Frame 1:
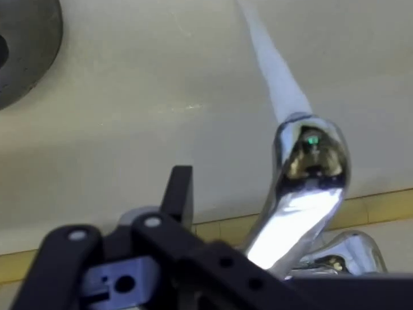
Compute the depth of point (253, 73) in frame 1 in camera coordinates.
~20.5 inches

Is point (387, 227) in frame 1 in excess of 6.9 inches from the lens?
yes

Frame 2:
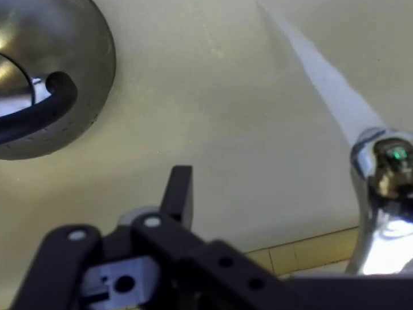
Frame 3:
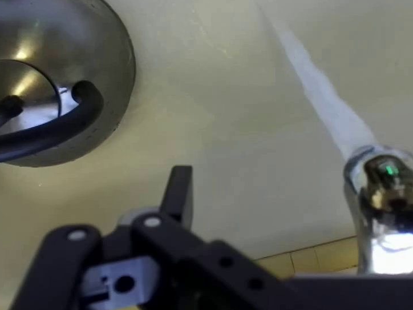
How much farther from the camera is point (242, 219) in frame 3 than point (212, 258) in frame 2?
14.2 inches

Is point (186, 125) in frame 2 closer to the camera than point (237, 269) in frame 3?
no

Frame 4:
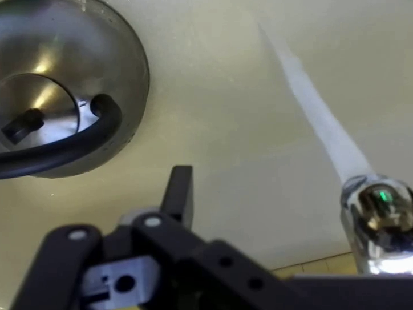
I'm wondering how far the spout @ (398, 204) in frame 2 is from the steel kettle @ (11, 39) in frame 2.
~13.7 inches

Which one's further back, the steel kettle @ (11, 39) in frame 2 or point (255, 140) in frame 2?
point (255, 140) in frame 2

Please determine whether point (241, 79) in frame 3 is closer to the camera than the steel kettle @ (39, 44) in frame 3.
no

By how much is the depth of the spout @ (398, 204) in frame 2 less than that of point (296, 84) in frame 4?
14.1 inches

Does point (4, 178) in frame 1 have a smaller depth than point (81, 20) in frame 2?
no

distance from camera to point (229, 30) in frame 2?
~18.6 inches

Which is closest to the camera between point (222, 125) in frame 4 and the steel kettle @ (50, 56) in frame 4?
the steel kettle @ (50, 56) in frame 4

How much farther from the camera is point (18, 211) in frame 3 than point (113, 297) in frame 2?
16.1 inches

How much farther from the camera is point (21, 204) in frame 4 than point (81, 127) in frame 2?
4.3 inches

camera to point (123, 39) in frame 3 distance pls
~17.8 inches

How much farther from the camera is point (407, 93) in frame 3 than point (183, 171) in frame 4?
14.2 inches

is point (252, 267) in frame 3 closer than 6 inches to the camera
yes

